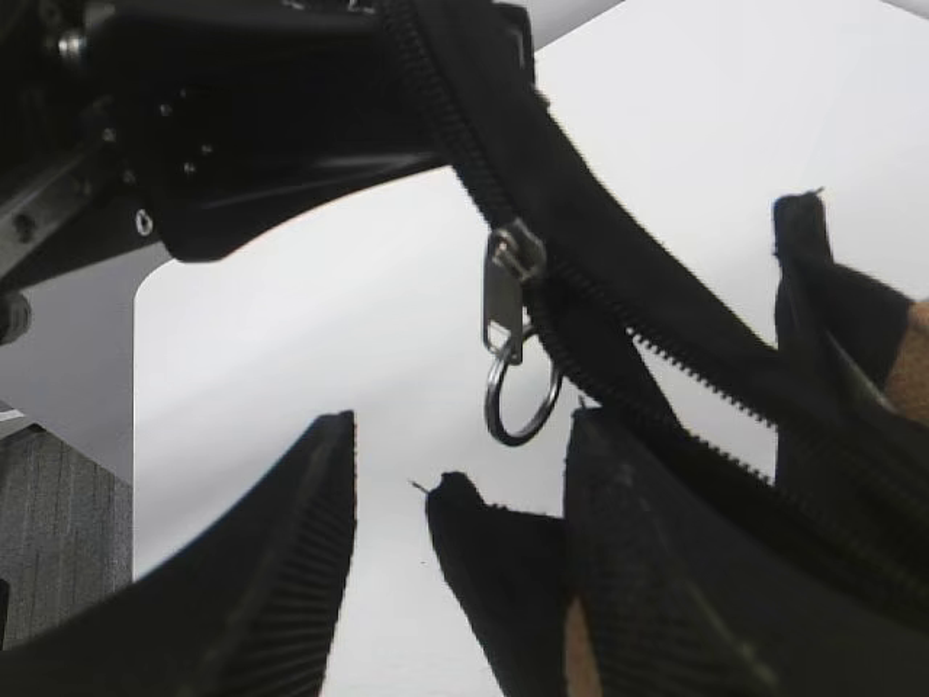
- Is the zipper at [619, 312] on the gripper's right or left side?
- In the photo, the zipper at [619, 312] is found to the right of the gripper.
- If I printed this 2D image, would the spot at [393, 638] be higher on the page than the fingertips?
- No.
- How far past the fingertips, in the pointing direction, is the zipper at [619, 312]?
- The gripper's remaining advance to be level with the zipper at [619, 312] is 0.2 in.
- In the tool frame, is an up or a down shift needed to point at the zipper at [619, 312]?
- For pointing at the zipper at [619, 312], the required vertical shift in the gripper's frame is up.
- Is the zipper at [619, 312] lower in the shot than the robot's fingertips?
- No.
